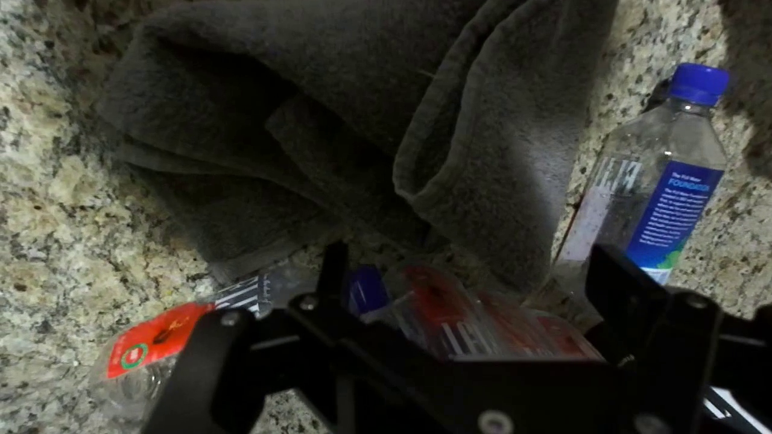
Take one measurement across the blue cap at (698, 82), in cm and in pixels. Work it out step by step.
True size ~ 2.4 cm
Opposite edges: (694, 103), (703, 65)
Size in the image = sqrt((703 - 694)**2 + (103 - 65)**2) = 39 px
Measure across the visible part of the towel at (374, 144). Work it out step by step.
True size ~ 26.4 cm
Opposite edges: (111, 144), (577, 144)
Size in the image = 577 - 111 = 466 px
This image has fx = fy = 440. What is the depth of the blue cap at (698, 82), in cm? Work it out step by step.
Distance = focal length * true size / size in the image = 440 * 2.4 / 39 = 27.1 cm
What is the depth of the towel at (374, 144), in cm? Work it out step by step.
Distance = focal length * true size / size in the image = 440 * 26.4 / 466 = 24.9 cm
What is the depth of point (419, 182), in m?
0.197
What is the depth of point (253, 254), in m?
0.290
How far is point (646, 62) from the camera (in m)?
0.310
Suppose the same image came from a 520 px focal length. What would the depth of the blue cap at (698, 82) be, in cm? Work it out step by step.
Distance = focal length * true size / size in the image = 520 * 2.4 / 39 = 32.0 cm
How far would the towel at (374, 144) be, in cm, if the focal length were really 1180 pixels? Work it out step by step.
Distance = focal length * true size / size in the image = 1180 * 26.4 / 466 = 66.8 cm
